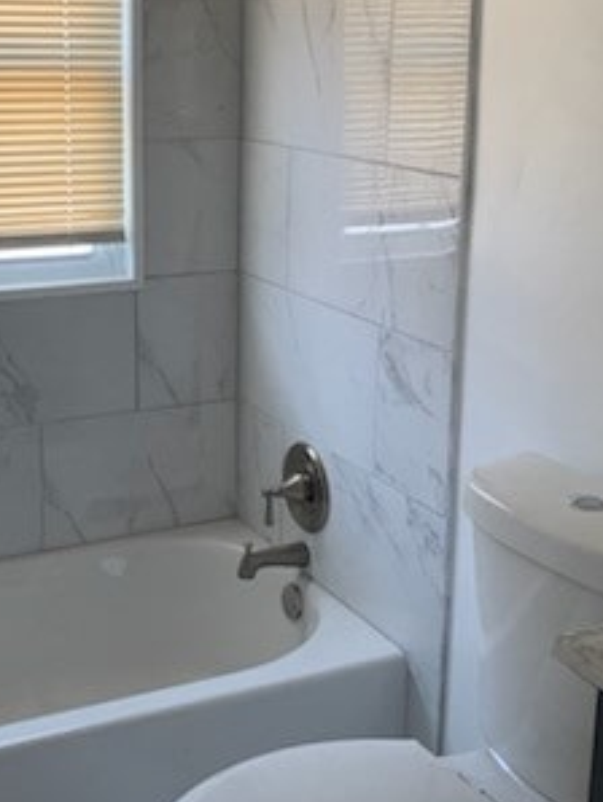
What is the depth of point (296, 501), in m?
2.791
